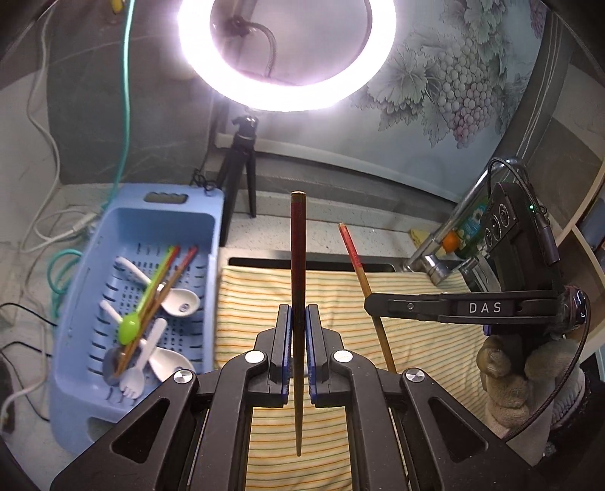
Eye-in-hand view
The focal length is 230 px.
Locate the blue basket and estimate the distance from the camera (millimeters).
[114, 242], 270 millimetres

